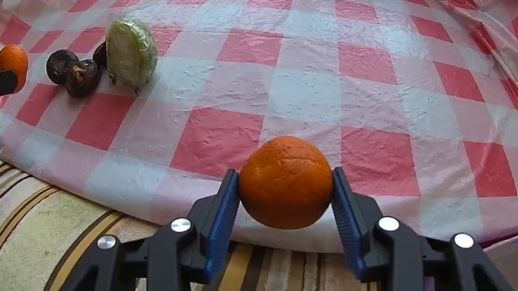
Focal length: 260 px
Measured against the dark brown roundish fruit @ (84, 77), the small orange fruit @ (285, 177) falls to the right in the image.
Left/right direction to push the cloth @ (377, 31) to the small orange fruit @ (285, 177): left.
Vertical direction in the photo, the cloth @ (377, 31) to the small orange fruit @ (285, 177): down.
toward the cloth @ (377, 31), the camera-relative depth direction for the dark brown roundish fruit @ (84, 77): farther
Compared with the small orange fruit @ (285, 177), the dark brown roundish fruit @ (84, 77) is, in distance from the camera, farther.
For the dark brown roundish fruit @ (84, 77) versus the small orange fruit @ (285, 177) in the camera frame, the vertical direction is up.
